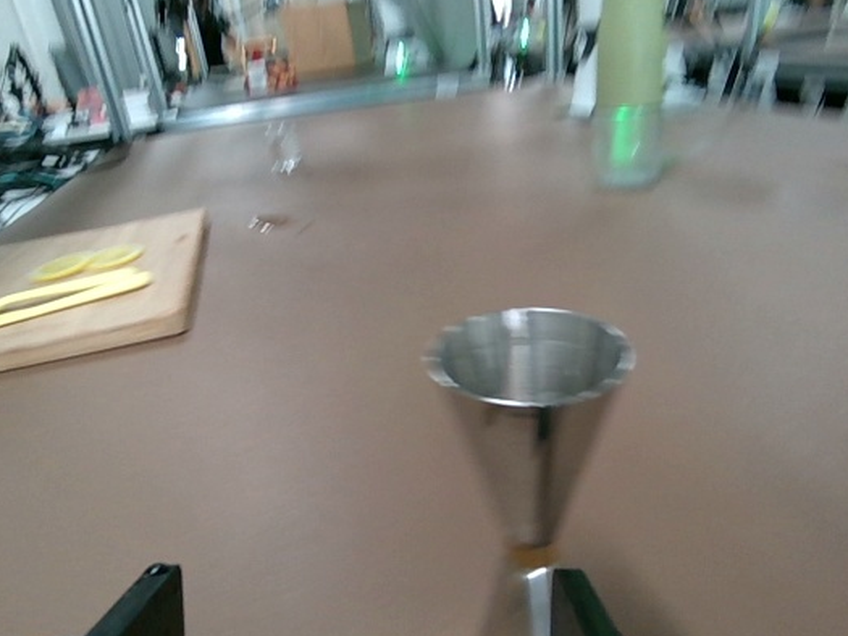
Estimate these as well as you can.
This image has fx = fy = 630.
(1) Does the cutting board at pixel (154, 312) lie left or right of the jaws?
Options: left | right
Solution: left
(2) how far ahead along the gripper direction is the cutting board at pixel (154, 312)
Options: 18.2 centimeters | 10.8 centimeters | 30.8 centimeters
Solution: 30.8 centimeters
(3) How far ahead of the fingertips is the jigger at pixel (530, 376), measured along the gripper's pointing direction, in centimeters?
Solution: 1.9 centimeters
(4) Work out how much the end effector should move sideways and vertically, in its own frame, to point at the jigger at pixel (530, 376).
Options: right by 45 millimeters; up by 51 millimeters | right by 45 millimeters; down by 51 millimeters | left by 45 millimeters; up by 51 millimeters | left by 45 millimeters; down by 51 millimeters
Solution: right by 45 millimeters; up by 51 millimeters
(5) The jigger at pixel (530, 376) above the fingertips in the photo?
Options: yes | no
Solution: yes
